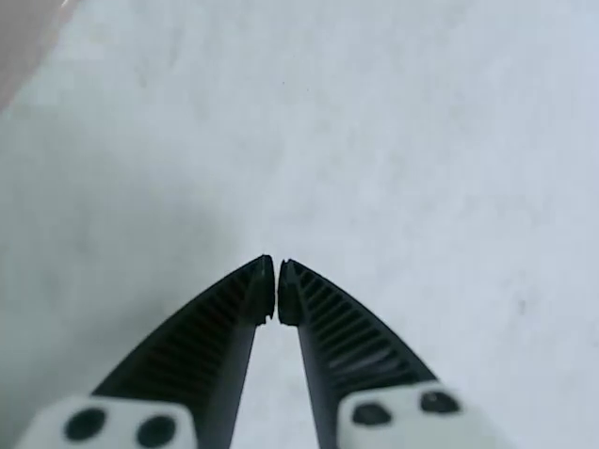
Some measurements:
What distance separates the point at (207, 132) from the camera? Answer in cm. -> 18.8 centimetres
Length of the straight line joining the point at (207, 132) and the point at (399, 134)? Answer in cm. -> 9.5 centimetres
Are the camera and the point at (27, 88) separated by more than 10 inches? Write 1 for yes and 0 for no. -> 0
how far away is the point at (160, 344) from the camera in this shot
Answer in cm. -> 9.8 centimetres
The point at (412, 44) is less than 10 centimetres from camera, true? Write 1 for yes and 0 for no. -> 0
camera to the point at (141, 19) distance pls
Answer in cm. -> 18.6 centimetres
